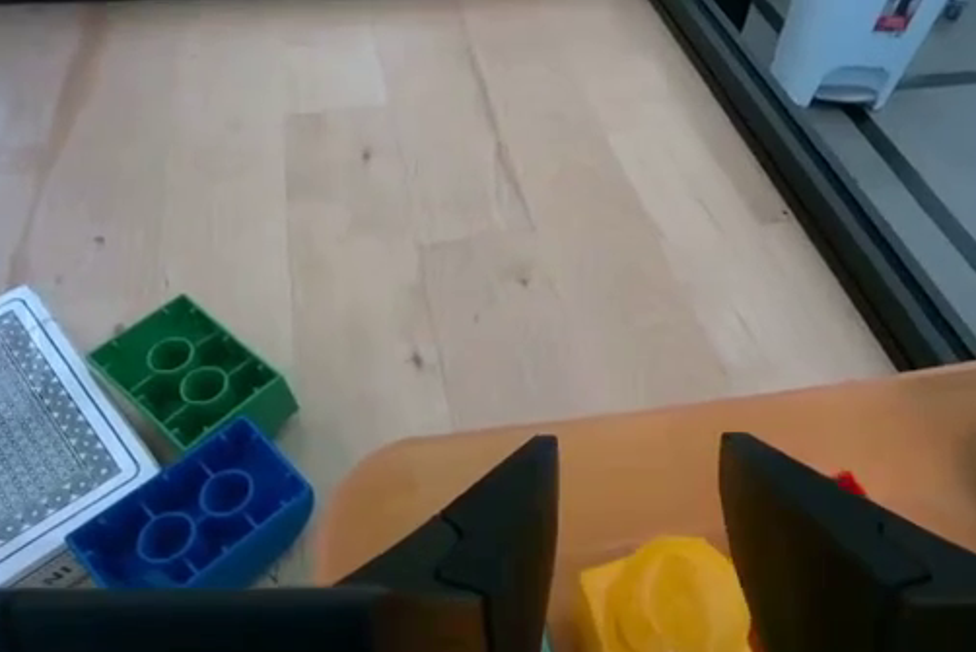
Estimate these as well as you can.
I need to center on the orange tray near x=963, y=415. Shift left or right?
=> Right
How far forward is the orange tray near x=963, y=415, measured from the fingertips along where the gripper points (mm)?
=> About 54 millimetres
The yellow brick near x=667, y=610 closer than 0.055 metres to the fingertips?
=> Yes
